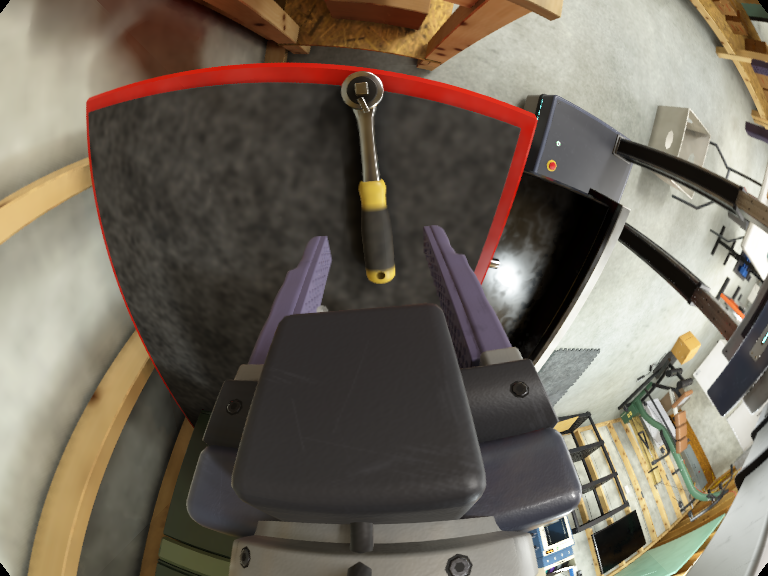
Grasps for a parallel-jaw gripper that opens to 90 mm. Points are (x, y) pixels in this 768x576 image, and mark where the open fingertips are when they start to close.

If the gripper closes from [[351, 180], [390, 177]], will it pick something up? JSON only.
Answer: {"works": true}

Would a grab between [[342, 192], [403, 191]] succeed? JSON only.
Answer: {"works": true}

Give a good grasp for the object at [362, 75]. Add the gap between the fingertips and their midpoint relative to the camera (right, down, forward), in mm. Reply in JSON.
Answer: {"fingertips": [[346, 184], [396, 180]], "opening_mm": 45, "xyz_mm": [-11, -95, 242]}

